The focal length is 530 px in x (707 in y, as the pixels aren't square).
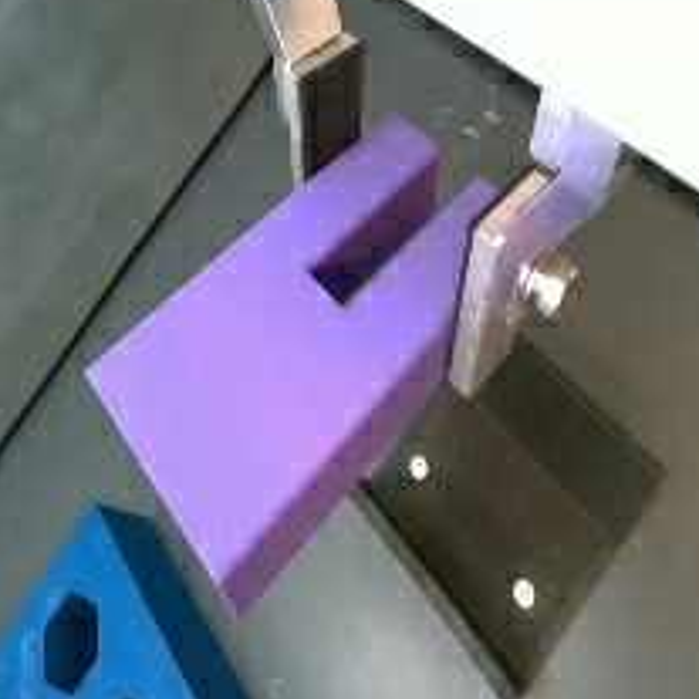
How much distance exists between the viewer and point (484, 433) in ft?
0.979

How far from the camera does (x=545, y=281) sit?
11.2 centimetres

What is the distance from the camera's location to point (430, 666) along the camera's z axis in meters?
0.280

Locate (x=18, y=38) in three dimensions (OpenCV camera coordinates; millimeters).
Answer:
(-237, -167, 390)

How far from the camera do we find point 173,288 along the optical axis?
0.418m

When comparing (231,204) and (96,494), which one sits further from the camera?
(231,204)

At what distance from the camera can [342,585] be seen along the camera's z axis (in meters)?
0.309

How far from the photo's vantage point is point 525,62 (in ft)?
0.261

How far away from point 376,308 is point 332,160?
4.8 centimetres

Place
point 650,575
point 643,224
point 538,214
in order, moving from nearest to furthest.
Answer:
point 538,214 < point 650,575 < point 643,224

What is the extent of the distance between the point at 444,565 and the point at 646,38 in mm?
251

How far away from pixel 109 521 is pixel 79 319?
0.162 meters

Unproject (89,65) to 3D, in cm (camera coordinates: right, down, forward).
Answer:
(-19.4, -15.9, 40.5)

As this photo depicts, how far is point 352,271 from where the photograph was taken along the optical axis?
157 mm

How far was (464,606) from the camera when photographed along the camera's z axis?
0.270 meters

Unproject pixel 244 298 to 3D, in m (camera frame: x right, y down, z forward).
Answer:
(-0.026, -0.009, 0.134)

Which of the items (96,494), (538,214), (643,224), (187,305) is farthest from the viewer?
(96,494)

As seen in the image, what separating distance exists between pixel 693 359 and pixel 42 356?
457 mm

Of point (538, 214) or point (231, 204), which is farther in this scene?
point (231, 204)

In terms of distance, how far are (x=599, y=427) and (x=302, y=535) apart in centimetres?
18.6

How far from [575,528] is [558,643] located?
45mm

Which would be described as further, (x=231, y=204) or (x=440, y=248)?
(x=231, y=204)

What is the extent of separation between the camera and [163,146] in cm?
42.9
